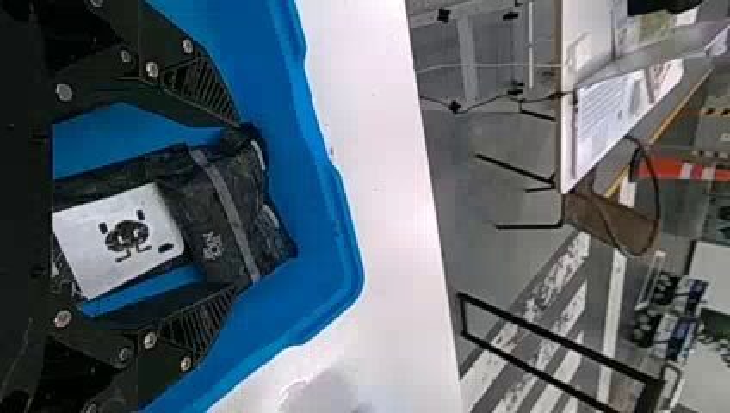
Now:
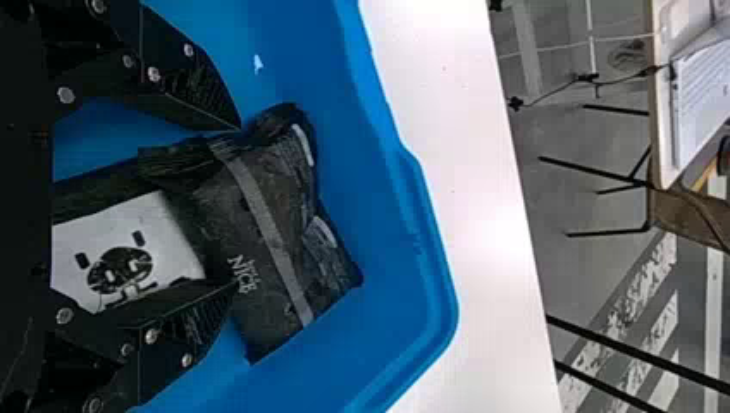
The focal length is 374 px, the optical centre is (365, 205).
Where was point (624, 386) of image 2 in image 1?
[534, 362]
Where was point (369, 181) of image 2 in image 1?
[305, 183]
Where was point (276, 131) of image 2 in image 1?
[239, 145]
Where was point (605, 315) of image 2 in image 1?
[523, 300]
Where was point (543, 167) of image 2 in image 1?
[479, 164]
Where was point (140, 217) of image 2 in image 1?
[142, 200]
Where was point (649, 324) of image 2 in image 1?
[561, 309]
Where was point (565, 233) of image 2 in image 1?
[495, 225]
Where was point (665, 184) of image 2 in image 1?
[564, 190]
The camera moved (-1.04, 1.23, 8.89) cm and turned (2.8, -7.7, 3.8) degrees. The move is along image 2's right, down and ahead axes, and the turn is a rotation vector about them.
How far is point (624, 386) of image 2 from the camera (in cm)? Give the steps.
Match in image 1: (534, 362)
Lens distortion: small
Without the rotation = (534, 362) rotated by (-2.8, 7.7, -3.8) degrees = (616, 383)
Shift in x = 616 - 624 = -8 px, too small to triangulate
Depth ≈ 290.8 cm
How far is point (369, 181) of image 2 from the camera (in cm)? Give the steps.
Match in image 1: (305, 183)
Lens distortion: small
Without the rotation = (305, 183) rotated by (-2.8, 7.7, -3.8) degrees = (355, 204)
Shift in y = 204 - 181 = 23 px
Pixels from centre = 204 - 205 = -1 px
Depth = (focal length · move down - pixels from centre · move ahead) / shift = (374 · 1.23 - (-1) · 8.89) / 23 = (460.02 - (-8.89)) / 23 = 468.91 / 23 = 20.4 cm
